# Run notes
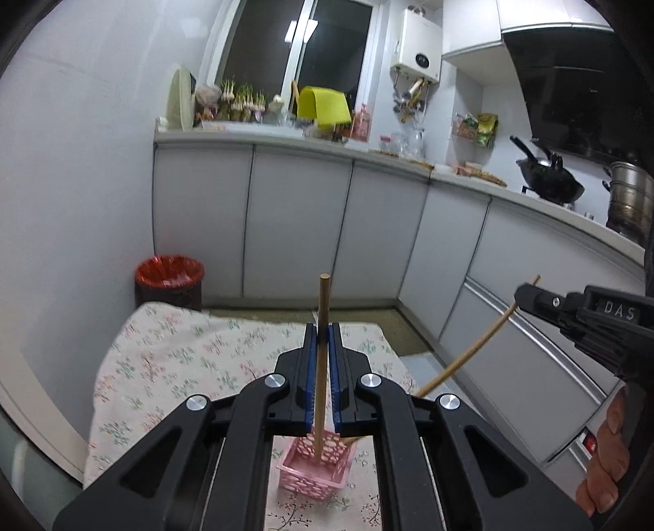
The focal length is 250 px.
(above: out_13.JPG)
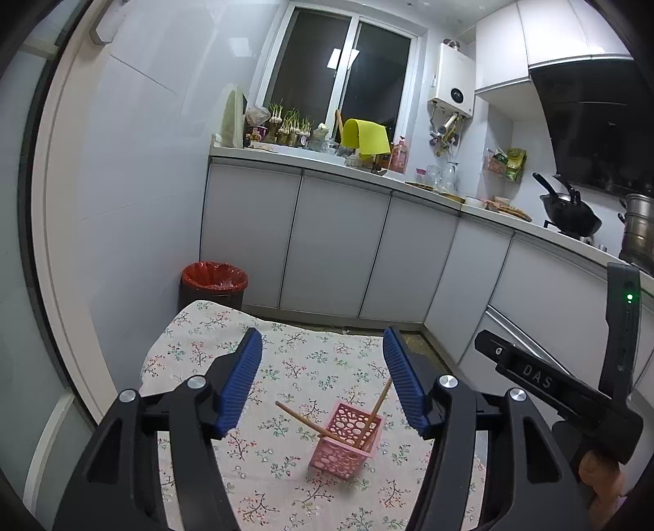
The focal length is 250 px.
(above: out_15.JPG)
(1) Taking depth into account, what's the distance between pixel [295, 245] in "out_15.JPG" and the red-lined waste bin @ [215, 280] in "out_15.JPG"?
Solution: It's about 37.8 centimetres.
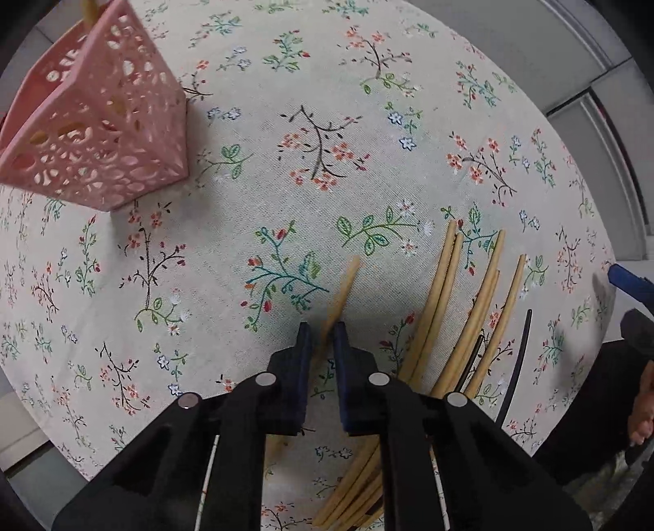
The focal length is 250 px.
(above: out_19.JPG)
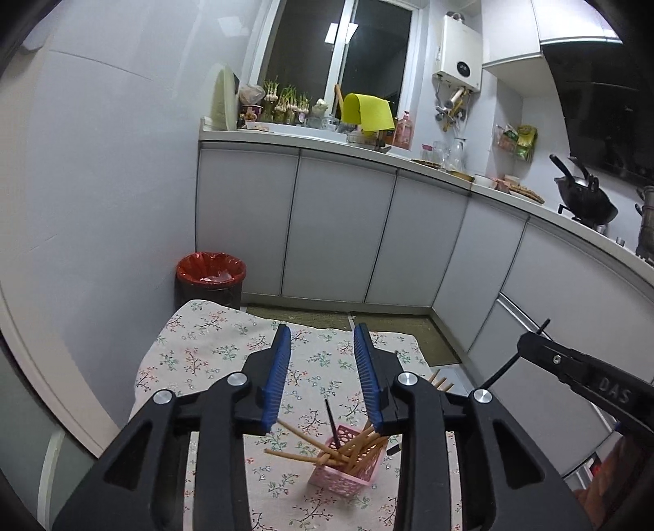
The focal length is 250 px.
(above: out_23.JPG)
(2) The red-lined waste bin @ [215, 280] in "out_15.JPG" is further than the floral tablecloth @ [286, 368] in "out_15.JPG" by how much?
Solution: Close to 46.8 centimetres.
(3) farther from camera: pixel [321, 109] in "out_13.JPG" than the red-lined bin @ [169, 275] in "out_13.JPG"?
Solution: Yes
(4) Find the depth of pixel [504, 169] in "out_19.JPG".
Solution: That's 13.0 centimetres.
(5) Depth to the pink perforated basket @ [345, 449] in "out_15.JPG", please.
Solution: It's roughly 26.5 centimetres from the lens.
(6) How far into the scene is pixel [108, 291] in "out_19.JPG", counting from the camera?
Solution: The camera is 12.0 centimetres from pixel [108, 291] in "out_19.JPG".
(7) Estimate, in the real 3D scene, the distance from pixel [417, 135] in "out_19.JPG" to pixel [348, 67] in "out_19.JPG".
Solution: Approximately 6.8 centimetres.
